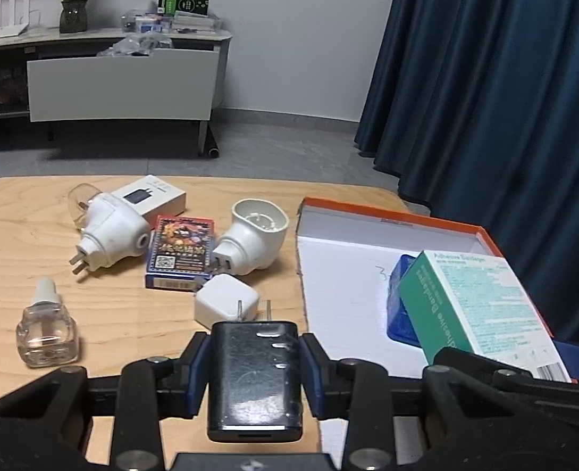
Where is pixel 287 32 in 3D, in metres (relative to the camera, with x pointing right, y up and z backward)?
(0.004, 0.860, -1.527)

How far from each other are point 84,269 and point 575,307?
1.130 meters

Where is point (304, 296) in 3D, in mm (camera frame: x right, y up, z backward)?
(14, -55, -356)

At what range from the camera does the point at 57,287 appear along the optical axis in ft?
0.983

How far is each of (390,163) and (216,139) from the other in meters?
0.719

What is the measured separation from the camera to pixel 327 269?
1.288ft

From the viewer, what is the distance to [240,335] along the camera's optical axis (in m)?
0.144

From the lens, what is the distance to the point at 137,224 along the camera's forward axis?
326 mm

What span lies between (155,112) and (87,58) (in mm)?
285

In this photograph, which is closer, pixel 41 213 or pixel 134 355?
pixel 134 355

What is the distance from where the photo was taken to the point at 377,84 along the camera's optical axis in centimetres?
157.3

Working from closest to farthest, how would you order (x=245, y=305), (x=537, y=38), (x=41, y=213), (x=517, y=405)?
(x=517, y=405)
(x=245, y=305)
(x=41, y=213)
(x=537, y=38)

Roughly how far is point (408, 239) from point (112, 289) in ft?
1.040

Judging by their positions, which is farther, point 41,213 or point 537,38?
point 537,38

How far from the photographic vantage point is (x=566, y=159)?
33.75 inches

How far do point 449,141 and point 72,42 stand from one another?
130.6cm

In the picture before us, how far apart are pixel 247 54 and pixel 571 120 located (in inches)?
49.73

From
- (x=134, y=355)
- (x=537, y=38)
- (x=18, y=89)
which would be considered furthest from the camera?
(x=18, y=89)

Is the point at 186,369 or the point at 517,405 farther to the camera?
the point at 186,369

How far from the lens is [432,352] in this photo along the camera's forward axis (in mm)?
171

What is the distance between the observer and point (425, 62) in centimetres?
134.6

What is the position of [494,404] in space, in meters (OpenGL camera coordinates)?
(0.048, -0.038, -0.077)

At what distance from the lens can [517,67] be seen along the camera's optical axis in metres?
0.961
